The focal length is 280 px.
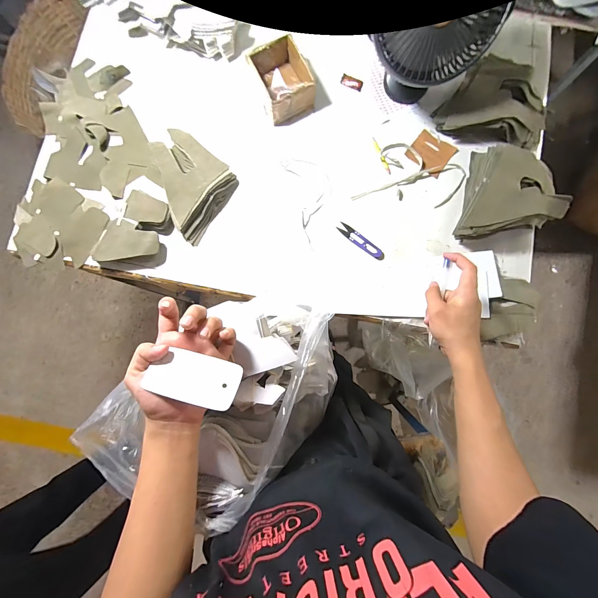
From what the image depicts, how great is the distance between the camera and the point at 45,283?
4.735 ft

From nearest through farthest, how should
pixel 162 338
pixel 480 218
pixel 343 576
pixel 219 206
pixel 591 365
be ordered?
1. pixel 343 576
2. pixel 162 338
3. pixel 480 218
4. pixel 219 206
5. pixel 591 365

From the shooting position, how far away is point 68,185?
1.928 feet

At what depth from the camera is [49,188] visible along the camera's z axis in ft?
1.89

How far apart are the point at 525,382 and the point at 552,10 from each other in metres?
1.36

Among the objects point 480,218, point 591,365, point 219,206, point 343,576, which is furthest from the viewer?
point 591,365

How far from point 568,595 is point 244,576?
25.2 centimetres

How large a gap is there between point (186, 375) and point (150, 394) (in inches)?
1.60

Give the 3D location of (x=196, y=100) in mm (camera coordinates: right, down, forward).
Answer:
(-226, -436, 622)

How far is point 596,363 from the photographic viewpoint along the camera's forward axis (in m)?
1.40

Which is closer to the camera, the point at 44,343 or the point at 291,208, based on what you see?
the point at 291,208

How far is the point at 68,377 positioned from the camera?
1.28 metres

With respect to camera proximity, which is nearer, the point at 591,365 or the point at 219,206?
the point at 219,206

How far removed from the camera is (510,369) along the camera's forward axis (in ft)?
4.33

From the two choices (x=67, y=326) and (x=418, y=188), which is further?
(x=67, y=326)

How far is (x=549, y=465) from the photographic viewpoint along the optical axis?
125.2 centimetres

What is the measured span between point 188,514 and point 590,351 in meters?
1.91

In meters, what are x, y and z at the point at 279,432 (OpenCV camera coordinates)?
(-0.025, 0.173, 0.367)

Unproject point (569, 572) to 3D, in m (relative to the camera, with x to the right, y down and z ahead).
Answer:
(0.210, 0.212, 0.220)

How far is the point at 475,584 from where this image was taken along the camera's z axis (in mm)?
206

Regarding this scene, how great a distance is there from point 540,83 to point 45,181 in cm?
108.7

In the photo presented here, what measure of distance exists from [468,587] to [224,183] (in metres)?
0.62

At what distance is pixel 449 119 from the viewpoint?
546 millimetres
